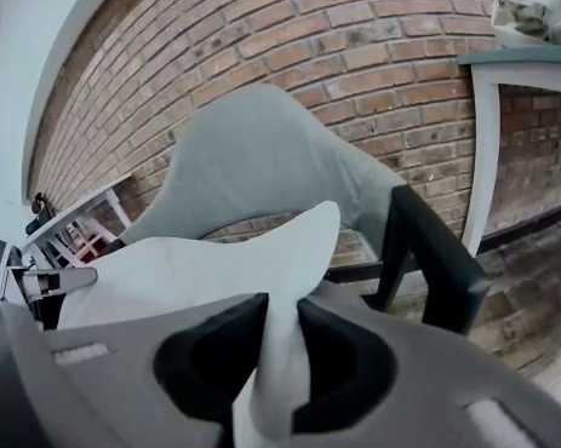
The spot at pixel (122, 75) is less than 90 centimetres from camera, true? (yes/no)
Yes
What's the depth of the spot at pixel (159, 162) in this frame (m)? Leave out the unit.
0.593
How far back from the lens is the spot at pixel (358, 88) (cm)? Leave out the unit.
37.0
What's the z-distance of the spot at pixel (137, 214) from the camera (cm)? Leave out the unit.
79.2
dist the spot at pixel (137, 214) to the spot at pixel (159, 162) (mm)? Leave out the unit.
385
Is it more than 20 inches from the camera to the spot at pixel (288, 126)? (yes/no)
No
